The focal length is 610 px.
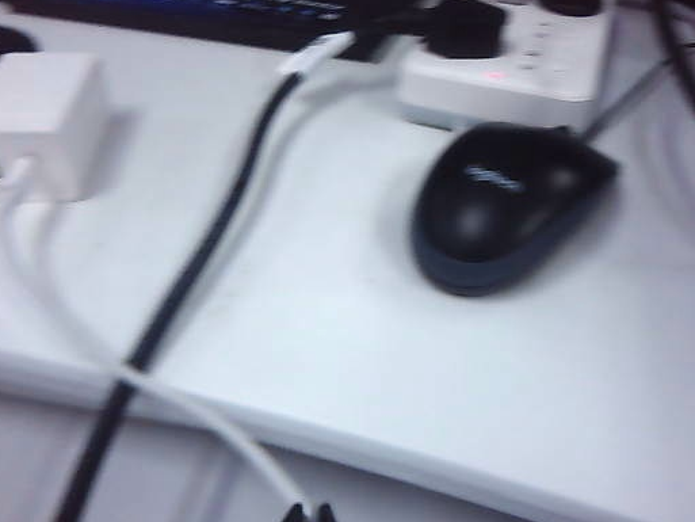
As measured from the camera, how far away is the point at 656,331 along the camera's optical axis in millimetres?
216

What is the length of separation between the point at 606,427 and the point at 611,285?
66 mm

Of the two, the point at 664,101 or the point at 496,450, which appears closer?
the point at 496,450

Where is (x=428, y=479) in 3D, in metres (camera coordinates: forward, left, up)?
(0.180, -0.024, -0.064)

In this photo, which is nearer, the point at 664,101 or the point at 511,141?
the point at 511,141

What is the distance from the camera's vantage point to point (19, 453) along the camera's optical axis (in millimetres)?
224

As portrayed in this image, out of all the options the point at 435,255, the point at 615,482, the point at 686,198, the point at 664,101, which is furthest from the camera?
the point at 664,101

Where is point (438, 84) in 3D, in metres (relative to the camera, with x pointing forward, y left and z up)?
(0.296, -0.043, 0.084)

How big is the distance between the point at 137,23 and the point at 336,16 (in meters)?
0.121

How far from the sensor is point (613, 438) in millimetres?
183

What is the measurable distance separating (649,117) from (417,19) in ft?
0.447

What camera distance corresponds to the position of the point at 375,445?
18.1 cm

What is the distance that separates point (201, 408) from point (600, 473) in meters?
0.120

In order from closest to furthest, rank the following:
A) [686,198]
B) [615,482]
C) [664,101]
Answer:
[615,482] < [686,198] < [664,101]

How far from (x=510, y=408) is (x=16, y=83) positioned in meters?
0.231

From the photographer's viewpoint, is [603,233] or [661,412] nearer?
[661,412]

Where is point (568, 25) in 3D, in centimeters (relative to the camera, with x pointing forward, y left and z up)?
(34.2, -12.3, 13.1)

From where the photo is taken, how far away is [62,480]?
217mm

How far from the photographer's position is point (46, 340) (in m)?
0.201

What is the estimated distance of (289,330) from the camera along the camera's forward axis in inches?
8.23

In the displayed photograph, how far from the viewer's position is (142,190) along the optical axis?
0.260 m

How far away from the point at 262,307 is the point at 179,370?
0.036 metres

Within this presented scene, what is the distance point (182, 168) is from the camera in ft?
0.897
